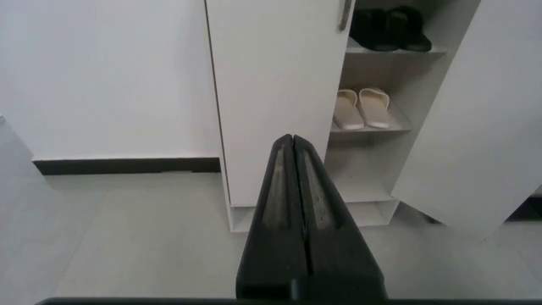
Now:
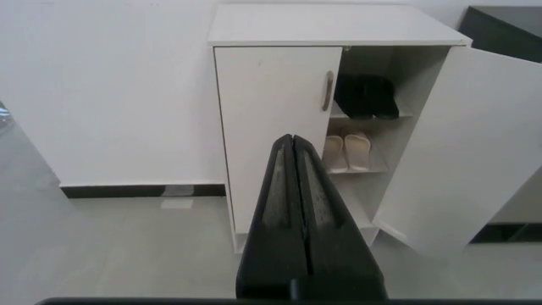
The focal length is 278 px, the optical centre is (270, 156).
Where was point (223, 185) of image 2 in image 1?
[217, 159]
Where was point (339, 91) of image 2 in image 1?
[355, 27]
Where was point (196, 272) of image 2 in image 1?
[185, 254]
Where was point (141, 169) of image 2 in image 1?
[124, 139]
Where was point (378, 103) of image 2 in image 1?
[404, 33]
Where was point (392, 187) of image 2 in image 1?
[418, 147]
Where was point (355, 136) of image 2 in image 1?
[370, 91]
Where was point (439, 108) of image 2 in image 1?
[484, 31]
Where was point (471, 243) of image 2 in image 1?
[505, 222]
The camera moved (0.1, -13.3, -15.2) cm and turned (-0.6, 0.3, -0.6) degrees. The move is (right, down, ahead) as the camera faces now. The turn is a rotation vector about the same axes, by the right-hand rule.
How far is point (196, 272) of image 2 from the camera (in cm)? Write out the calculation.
Match in image 1: (185, 254)
Lens distortion: small
With the camera's turn undone = (185, 254) rotated by (0.6, -0.3, 0.6) degrees = (183, 250)
Shift in y = 250 − 272 = -22 px
Pixels from centre = 250 − 156 = 94 px
Depth = (focal length × move down − pixels from centre × move ahead) / shift = (278 × (-13.3) − 94 × (-15.2)) / (-22) = (-3697.4 − (-1428.8)) / (-22) = -2268.6 / (-22) = 103.1 cm
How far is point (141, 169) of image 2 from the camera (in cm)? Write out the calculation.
Match in image 1: (124, 139)
Lens distortion: small
With the camera's turn undone = (124, 139) rotated by (0.6, -0.3, 0.6) degrees = (122, 134)
Shift in y = 134 − 169 = -35 px
Pixels from centre = 134 − 156 = -22 px
Depth = (focal length × move down − pixels from centre × move ahead) / shift = (278 × (-13.3) − (-22) × (-15.2)) / (-35) = (-3697.4 − 334.4) / (-35) = -4031.8 / (-35) = 115.2 cm
